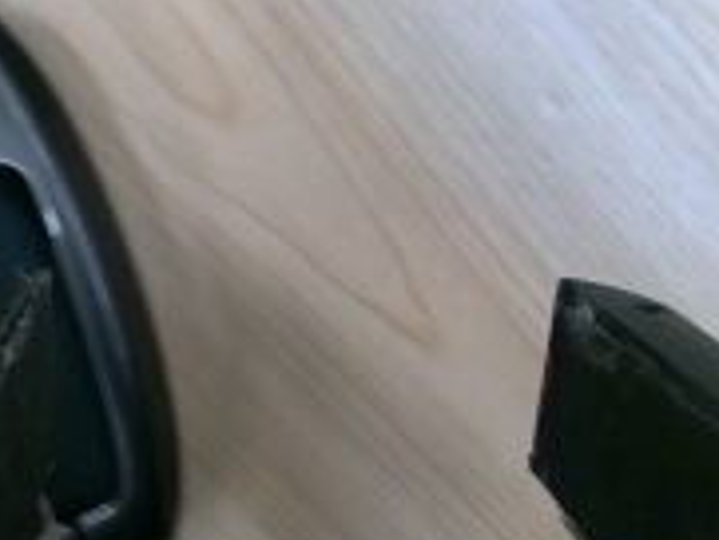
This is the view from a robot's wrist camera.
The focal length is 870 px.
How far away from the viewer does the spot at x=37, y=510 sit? roughly 0.085 m
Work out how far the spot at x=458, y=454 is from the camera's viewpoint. roughly 0.147 m
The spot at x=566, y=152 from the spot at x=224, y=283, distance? roughly 0.058 m
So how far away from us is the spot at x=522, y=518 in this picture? roughly 0.151 m
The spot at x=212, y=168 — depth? roughly 0.134 m
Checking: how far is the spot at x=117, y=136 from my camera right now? roughly 0.131 m
